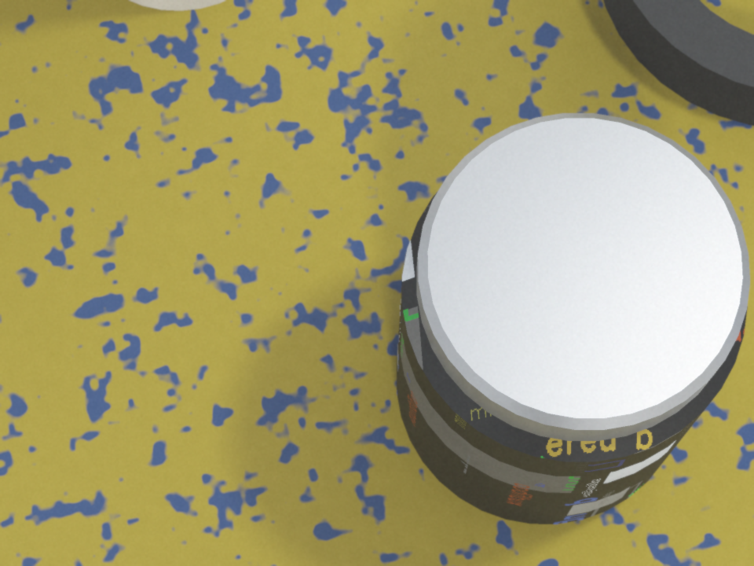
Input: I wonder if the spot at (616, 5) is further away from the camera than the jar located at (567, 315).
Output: Yes
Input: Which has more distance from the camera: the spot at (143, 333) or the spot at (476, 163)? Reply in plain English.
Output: Of the spot at (476, 163) and the spot at (143, 333), the one farther from the camera is the spot at (143, 333).
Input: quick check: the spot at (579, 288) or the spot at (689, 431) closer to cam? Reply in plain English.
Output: Looking at the spot at (579, 288) and the spot at (689, 431), what sits nearer the lens is the spot at (579, 288).
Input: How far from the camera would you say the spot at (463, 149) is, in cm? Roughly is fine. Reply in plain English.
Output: The spot at (463, 149) lies at roughly 50 centimeters from the camera.
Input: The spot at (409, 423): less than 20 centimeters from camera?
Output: No
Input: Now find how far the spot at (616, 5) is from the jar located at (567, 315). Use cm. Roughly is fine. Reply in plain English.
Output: distance from the jar located at (567, 315) to the spot at (616, 5) is roughly 15 centimeters
